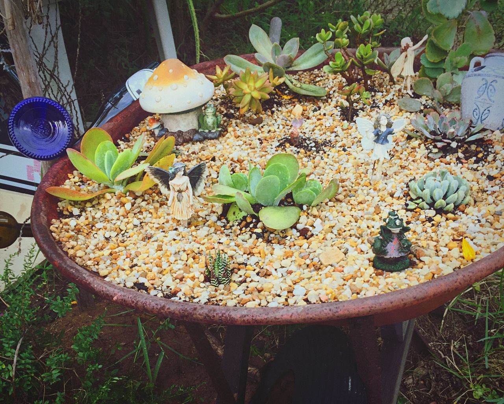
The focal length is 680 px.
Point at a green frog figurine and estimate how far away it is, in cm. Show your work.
Pixel: (392, 245)
Edges: (390, 272), (395, 211)
Span in the image = sqrt((395 - 390)^2 + (272 - 211)^2) = 61 px
Actual span ≈ 8.8 cm
Distance from the camera = focal length * actual span / span in the image = 680 * 8.8 / 61 = 98.1 cm
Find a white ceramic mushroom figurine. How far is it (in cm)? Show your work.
Pixel: (176, 95)
Edges: (156, 68), (197, 128)
Span in the image = sqrt((197 - 156)^2 + (128 - 68)^2) = 73 px
Actual span ≈ 13.4 cm
Distance from the camera = focal length * actual span / span in the image = 680 * 13.4 / 73 = 124.8 cm
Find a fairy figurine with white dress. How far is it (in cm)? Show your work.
Pixel: (379, 138)
Edges: (375, 178), (381, 113)
Span in the image = sqrt((381 - 375)^2 + (178 - 113)^2) = 65 px
Actual span ≈ 10.9 cm
Distance from the camera = focal length * actual span / span in the image = 680 * 10.9 / 65 = 114.0 cm
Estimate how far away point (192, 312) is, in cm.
91.4
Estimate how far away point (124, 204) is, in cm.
119.1
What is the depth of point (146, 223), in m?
1.159
